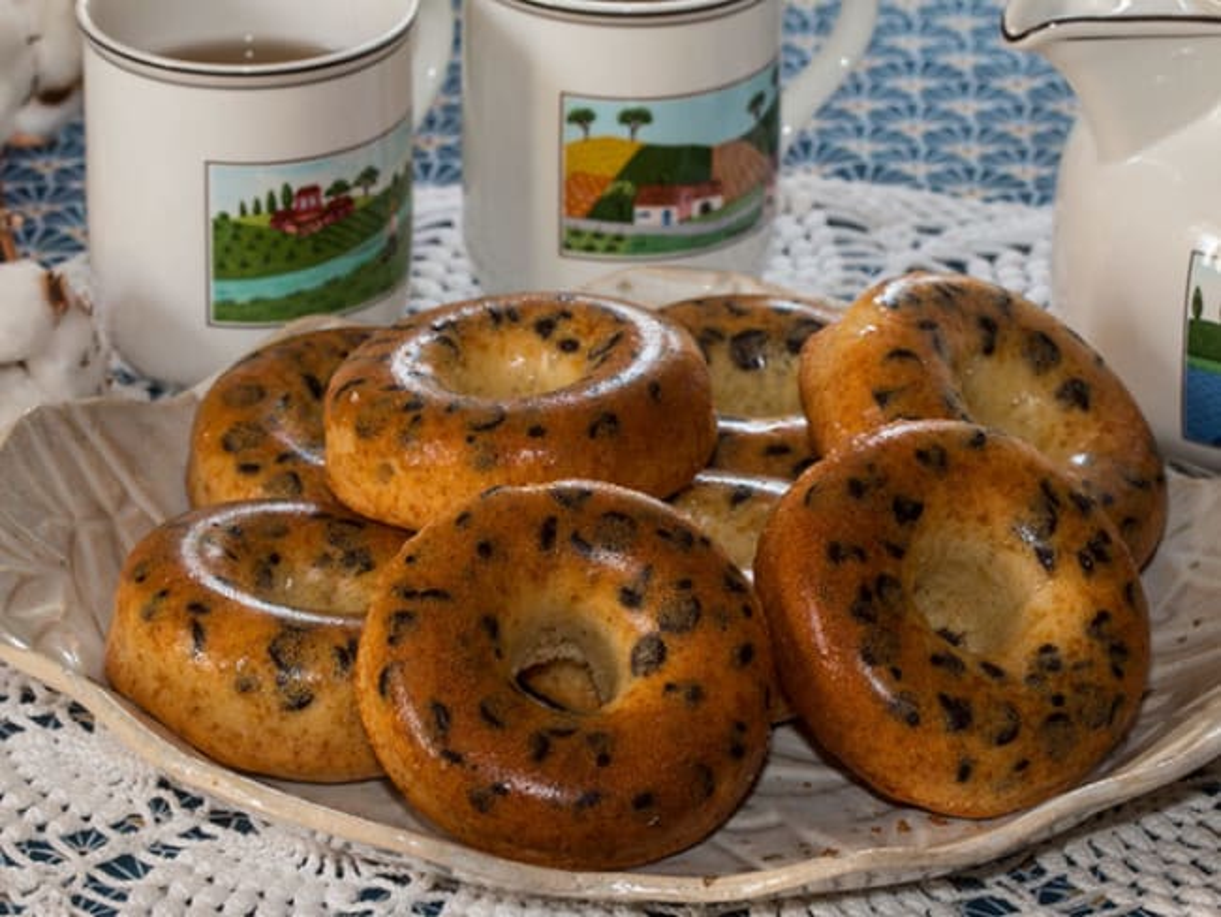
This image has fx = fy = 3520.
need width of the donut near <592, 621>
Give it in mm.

roughly 75 mm

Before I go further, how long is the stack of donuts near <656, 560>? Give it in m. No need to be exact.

0.20 m or so.

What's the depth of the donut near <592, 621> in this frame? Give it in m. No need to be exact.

I'd estimate 0.66 m.

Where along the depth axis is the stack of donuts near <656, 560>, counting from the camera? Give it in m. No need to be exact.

Its depth is about 0.65 m.

